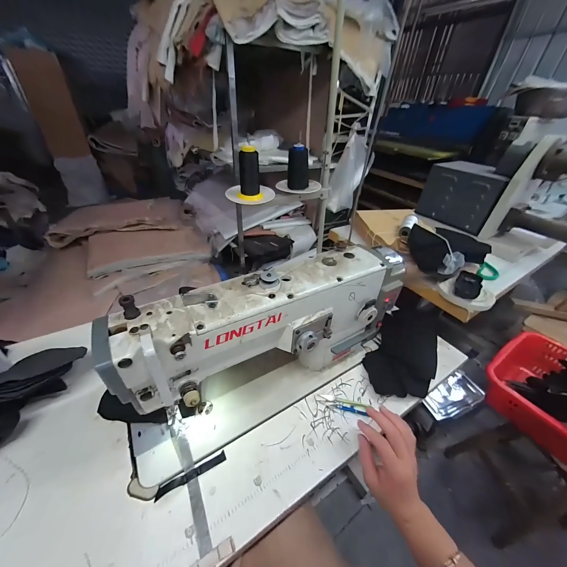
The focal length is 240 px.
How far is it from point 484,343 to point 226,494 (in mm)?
1493

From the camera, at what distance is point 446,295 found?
60.9 cm

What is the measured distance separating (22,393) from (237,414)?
1.071 feet

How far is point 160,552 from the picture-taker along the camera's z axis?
0.298 metres

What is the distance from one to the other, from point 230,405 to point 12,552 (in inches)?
11.56

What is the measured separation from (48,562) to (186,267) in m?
1.307

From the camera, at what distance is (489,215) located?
0.809 metres

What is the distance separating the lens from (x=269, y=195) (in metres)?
0.606

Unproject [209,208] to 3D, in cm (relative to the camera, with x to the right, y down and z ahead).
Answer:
(-56.2, -56.9, 182.9)

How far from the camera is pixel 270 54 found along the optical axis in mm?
1636

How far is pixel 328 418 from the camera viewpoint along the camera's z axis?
1.433ft

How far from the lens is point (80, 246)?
1.561 m

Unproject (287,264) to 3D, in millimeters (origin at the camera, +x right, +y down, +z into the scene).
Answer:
(7, -32, 406)

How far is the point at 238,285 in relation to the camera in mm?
358

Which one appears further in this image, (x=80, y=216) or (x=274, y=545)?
(x=80, y=216)

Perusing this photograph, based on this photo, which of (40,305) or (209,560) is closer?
(209,560)

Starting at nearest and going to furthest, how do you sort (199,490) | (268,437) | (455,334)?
(199,490)
(268,437)
(455,334)

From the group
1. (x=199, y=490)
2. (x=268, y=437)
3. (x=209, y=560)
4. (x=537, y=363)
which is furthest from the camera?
(x=537, y=363)

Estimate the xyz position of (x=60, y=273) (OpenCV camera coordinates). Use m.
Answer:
(-1.440, -0.065, 1.561)

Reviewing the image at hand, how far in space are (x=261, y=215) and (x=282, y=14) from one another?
84.7 centimetres

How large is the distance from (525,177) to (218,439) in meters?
1.053

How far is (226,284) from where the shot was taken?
14.20 inches

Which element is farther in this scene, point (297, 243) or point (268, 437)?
point (297, 243)
